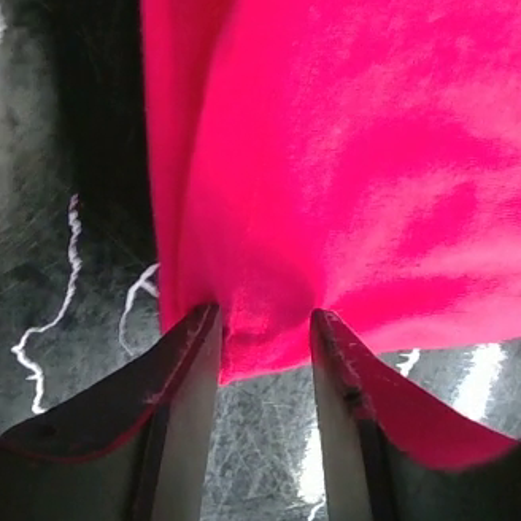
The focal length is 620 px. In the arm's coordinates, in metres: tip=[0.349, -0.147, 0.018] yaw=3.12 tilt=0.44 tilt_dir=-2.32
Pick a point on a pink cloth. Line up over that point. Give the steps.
Pink cloth: pixel (442, 129)
Where the gripper would land: (253, 310)
Error right in the image ≈ 0.048 m
Error up in the image ≈ 0.042 m
Image right, in the arm's axes = (cos(yaw), sin(yaw)) = (cos(3.12), sin(3.12)) = (-1.000, 0.022)
Image up, in the arm's axes = (-sin(yaw), cos(yaw)) = (-0.022, -1.000)
Move = error right × image right + error up × image up = 0.048 × (-1.000, 0.022) + 0.042 × (-0.022, -1.000) = (-0.049, -0.041) m
Goal = tip + move = (0.349, -0.147) + (-0.049, -0.041) = (0.300, -0.188) m
Length of the move = √((-0.049)² + (-0.041)²) = 0.064 m
Lined up already (within 0.02 m)? 0.064 ≥ 0.02, so no
